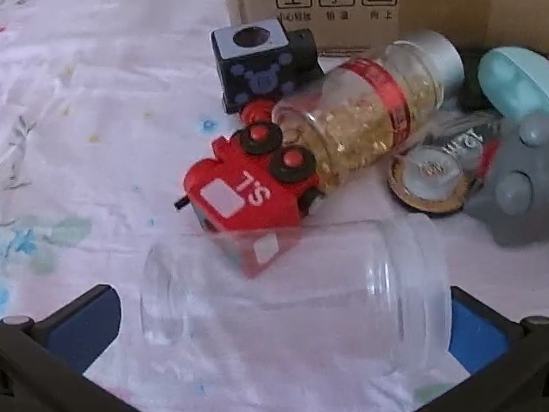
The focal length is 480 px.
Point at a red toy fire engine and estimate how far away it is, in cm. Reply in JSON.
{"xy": [257, 183], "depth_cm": 18.5}
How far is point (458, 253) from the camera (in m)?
0.187
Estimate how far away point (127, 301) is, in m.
0.184
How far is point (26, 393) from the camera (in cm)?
7.0
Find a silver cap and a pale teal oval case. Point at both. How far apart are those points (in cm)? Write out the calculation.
Silver cap: pixel (436, 49), depth ≈ 21.5 cm
Pale teal oval case: pixel (518, 81), depth ≈ 21.0 cm
Offset across the image ≈ 4.4 cm
Depth offset = 21.5 - 21.0 = 0.5 cm
Straight-line distance = √(offset across the image² + depth offset²) = √(4.4² + 0.5²) = 4.4 cm
